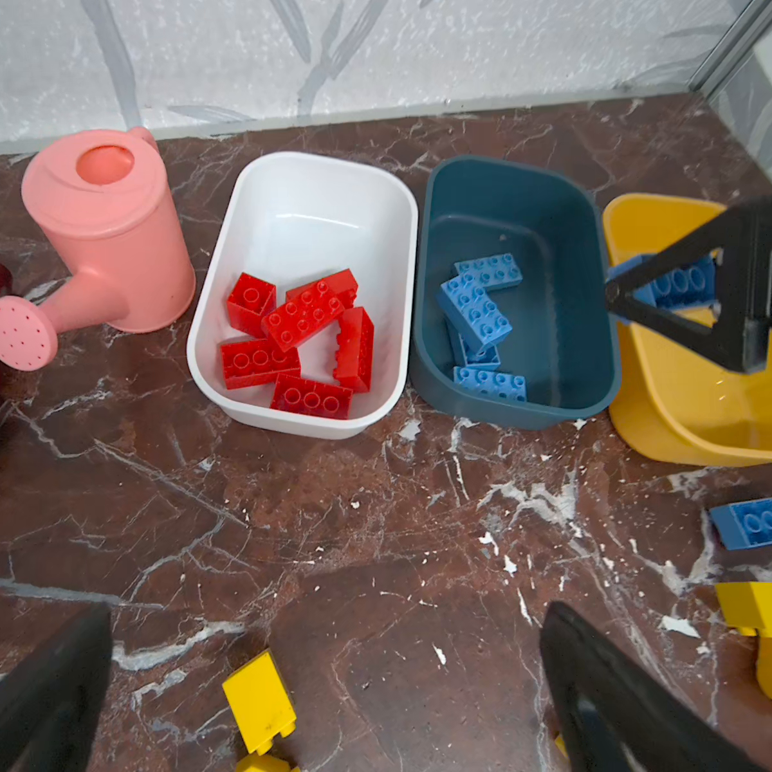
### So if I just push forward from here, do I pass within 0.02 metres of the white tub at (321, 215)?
no

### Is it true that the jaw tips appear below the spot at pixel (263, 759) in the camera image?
No.

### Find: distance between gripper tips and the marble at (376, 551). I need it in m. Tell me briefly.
approx 0.251 metres

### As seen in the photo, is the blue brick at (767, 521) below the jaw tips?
No.

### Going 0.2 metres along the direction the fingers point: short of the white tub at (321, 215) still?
yes

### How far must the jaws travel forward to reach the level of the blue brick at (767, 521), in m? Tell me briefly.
0.200 metres forward.

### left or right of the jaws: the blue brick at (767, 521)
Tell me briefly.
Right, judging by the image.

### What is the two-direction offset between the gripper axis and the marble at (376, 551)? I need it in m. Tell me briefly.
Move the gripper 0.043 metres right and 0.168 metres down.

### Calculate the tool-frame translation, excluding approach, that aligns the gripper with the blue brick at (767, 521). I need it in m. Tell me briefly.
Shift 0.361 metres right and 0.162 metres down.

